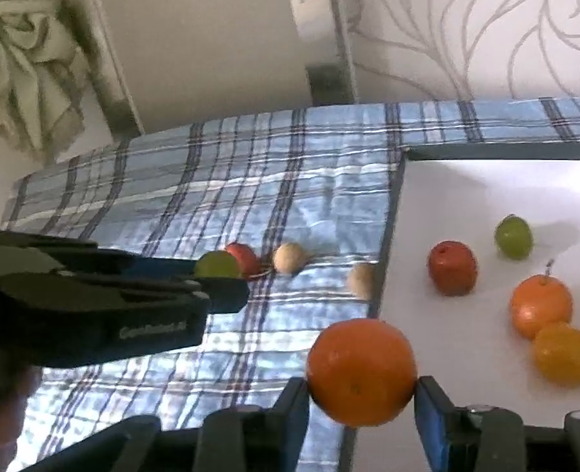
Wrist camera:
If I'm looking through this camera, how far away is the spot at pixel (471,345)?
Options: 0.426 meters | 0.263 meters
0.263 meters

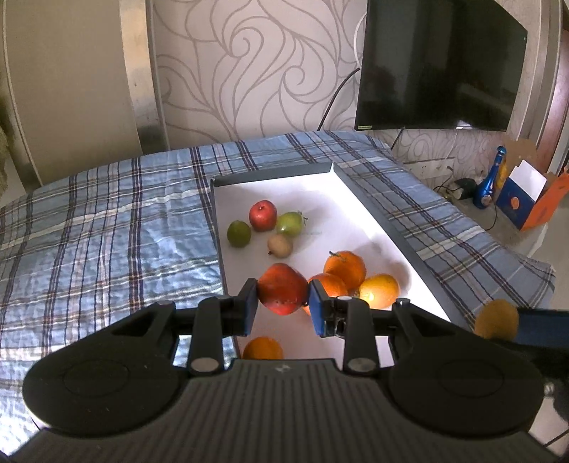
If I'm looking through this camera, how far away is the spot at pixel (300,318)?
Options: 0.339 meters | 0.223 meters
0.223 meters

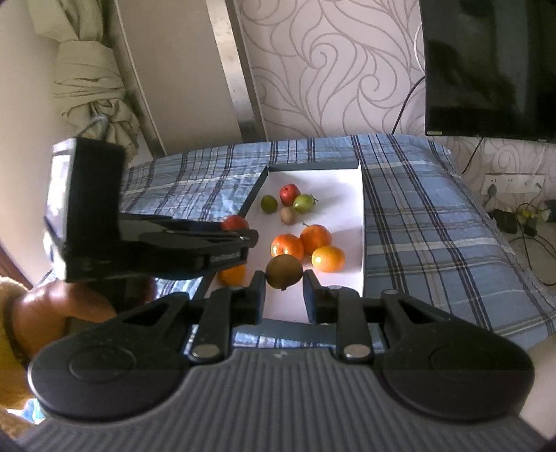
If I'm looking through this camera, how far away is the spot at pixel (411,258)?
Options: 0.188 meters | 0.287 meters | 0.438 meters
0.287 meters

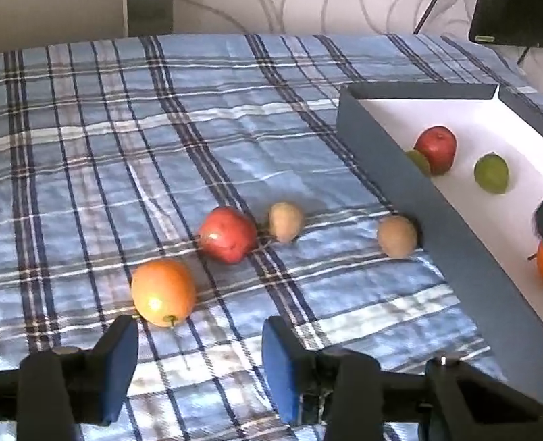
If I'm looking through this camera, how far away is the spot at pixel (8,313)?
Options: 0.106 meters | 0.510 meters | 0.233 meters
0.233 meters

